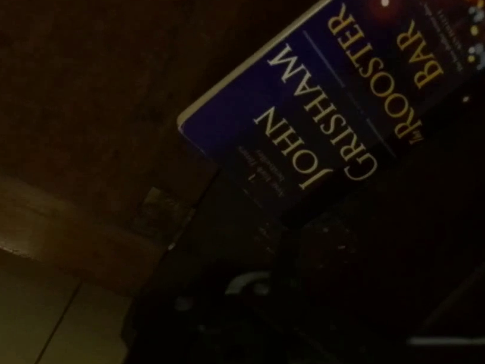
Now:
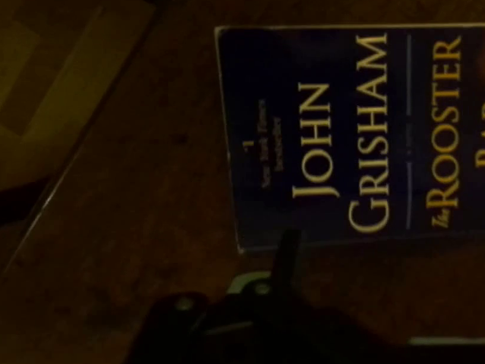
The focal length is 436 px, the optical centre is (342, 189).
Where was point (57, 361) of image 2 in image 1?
out of view
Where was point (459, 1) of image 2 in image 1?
out of view
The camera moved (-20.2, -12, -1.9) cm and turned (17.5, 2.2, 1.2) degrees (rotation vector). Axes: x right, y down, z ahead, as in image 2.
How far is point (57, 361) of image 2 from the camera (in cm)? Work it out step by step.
In image 1: out of view, so can't triangulate
Depth by eye ≈ 23.9 cm
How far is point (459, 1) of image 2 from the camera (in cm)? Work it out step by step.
In image 1: out of view, so can't triangulate
Depth by eye ≈ 22.2 cm
